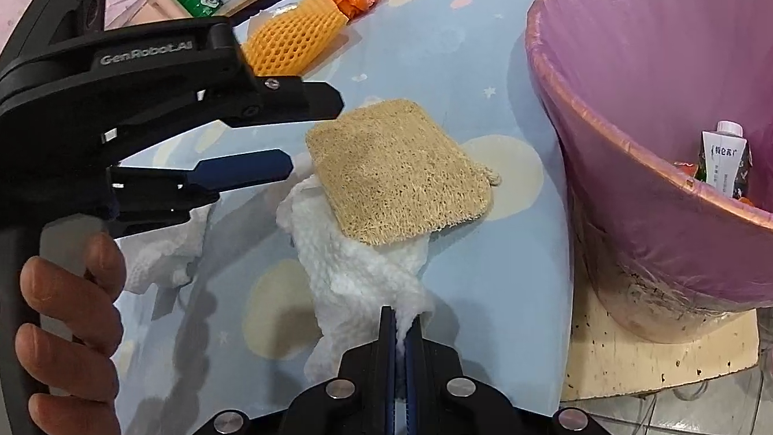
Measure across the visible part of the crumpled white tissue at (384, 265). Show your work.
True span: about 5.0 cm
Opposite edges: (308, 279), (427, 258)
Span in the image = sqrt((427 - 308)^2 + (279 - 258)^2) = 121 px
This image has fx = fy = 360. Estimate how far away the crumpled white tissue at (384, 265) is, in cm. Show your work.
Distance from the camera = focal length * true span / span in the image = 360 * 5.0 / 121 = 14.9 cm
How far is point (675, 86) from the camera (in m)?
0.220
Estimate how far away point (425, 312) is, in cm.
12.7
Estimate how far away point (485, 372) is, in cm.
12.3
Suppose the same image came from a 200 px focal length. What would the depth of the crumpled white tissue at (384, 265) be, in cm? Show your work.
Distance from the camera = focal length * true span / span in the image = 200 * 5.0 / 121 = 8.3 cm
